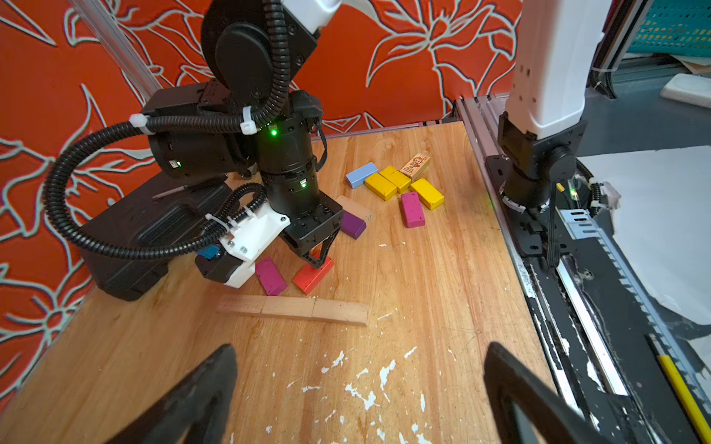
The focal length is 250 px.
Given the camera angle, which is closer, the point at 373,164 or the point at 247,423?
the point at 247,423

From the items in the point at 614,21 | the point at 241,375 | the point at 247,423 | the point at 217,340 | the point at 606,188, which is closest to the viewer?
the point at 247,423

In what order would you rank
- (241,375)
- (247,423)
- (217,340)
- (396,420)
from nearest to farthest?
1. (396,420)
2. (247,423)
3. (241,375)
4. (217,340)

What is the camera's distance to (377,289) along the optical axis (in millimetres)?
360

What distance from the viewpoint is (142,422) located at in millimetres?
61

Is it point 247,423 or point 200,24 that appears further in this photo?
point 200,24

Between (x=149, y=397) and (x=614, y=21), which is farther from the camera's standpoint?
(x=614, y=21)

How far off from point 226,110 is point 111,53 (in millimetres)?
601

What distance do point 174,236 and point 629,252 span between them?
0.698 m

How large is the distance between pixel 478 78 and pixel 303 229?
0.559m

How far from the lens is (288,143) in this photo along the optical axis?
23.1cm

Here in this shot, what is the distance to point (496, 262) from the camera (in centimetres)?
35.1

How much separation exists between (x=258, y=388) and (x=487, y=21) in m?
0.714

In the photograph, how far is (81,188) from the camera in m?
0.477

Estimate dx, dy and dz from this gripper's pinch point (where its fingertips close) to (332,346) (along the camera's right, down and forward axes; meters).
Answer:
(-0.035, 0.111, 0.228)

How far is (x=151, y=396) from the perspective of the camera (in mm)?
324

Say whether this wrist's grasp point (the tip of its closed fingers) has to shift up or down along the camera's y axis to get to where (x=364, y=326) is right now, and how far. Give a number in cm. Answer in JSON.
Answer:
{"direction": "down", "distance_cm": 8.7}

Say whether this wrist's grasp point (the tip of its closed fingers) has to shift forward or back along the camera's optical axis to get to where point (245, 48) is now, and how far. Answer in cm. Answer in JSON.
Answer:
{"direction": "forward", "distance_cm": 8.0}

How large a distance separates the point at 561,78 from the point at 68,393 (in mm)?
711

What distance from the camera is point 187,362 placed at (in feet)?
1.125

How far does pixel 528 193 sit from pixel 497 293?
14.3cm

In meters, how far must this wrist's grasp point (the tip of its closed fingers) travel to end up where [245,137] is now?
0.210

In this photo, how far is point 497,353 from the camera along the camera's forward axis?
88 mm

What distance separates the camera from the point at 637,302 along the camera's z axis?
0.962 ft

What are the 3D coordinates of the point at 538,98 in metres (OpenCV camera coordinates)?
(0.189, -0.114, 0.263)

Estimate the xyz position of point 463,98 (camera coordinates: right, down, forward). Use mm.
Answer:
(257, -269, 620)

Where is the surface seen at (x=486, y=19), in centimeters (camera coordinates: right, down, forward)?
(25.4, -36.8, 50.3)
